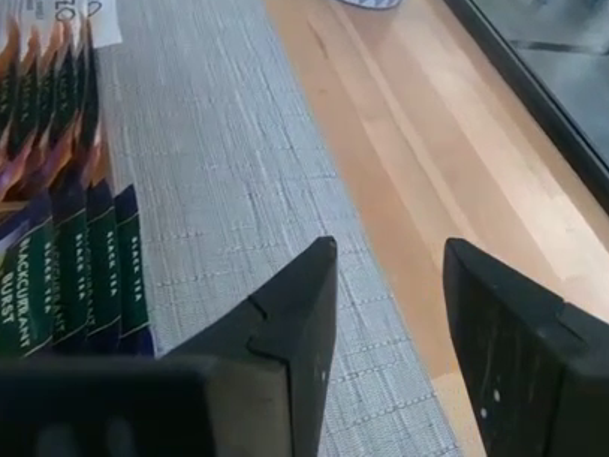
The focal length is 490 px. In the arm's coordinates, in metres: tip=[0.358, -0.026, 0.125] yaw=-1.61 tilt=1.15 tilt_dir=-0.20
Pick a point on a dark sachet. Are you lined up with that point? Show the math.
Dark sachet: pixel (135, 345)
Going straight down, the gripper lands at: (268, 444)
Gap right in the image ≈ -0.055 m
Gap up in the image ≈ 0.006 m
Image right, in the arm's axes = (cos(yaw), sin(yaw)) = (cos(-1.61), sin(-1.61)) = (-0.039, -0.999)
Image up, in the arm's axes = (-sin(yaw), cos(yaw)) = (0.999, -0.039)
Move = gap right × image right + gap up × image up = -0.055 × (-0.039, -0.999) + 0.006 × (0.999, -0.039) = (0.008, 0.055) m
Target = tip + move = (0.358, -0.026) + (0.008, 0.055) = (0.366, 0.029) m
Distance to move = √(0.008² + 0.055²) = 0.056 m
Lined up (within 0.02 m)? 0.056 ≥ 0.02, so no
